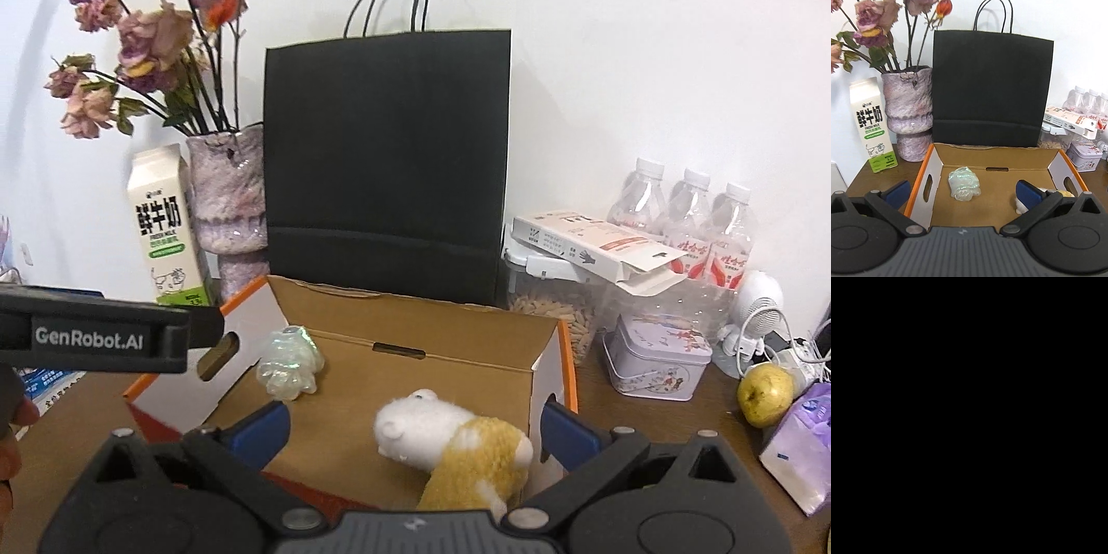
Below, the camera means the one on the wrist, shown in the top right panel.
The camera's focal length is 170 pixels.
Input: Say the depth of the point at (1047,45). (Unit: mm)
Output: ~270 mm
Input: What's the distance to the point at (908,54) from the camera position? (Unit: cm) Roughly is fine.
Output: ~28 cm
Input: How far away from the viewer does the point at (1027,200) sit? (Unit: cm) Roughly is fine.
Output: ~12 cm
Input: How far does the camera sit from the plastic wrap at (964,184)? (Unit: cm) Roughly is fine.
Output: ~31 cm
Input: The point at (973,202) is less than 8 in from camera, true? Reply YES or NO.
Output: NO
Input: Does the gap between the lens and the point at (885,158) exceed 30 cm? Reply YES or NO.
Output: YES
